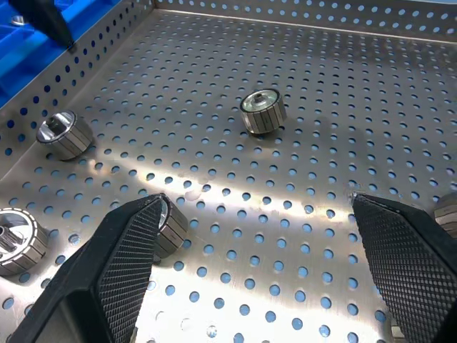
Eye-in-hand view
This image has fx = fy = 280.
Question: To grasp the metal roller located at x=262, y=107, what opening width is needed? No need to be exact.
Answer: 4 centimetres

